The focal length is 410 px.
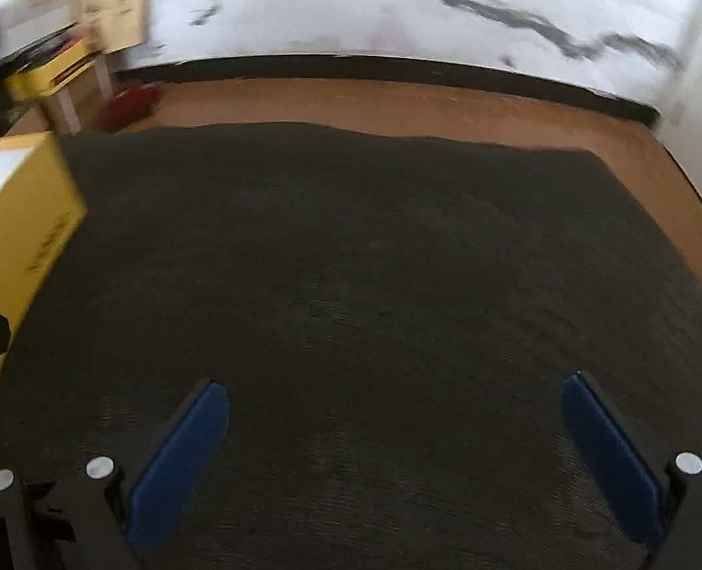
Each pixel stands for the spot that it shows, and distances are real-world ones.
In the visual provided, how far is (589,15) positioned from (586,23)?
3.7cm

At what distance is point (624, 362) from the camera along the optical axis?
270 millimetres

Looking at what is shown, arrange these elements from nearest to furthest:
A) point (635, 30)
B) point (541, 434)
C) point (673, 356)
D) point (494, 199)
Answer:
1. point (541, 434)
2. point (673, 356)
3. point (494, 199)
4. point (635, 30)

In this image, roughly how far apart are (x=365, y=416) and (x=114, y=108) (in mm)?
1572

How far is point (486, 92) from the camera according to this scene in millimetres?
1419

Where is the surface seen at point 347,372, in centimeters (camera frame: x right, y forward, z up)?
(-0.3, 27.5, -6.0)

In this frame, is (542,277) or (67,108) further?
(67,108)

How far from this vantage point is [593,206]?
38.3cm

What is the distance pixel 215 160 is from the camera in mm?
424

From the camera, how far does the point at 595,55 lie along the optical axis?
3.941ft

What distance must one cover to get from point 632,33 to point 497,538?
176.1 centimetres

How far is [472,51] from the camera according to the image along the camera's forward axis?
4.283ft

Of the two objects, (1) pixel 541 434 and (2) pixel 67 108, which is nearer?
(1) pixel 541 434

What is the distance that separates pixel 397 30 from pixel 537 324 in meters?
1.39

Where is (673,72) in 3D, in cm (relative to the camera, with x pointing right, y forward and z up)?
(133.4, 112.0, 89.2)

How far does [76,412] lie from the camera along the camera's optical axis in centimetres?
24.8

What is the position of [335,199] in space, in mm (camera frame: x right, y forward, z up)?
(-15, 380, 81)

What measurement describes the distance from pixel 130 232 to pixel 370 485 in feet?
1.03

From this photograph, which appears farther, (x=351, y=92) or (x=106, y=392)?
(x=351, y=92)

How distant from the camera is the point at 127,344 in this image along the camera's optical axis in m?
0.28

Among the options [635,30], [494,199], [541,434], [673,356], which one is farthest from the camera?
[635,30]

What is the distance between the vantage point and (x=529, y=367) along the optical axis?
273 mm

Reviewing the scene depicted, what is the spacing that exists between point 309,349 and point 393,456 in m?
0.10
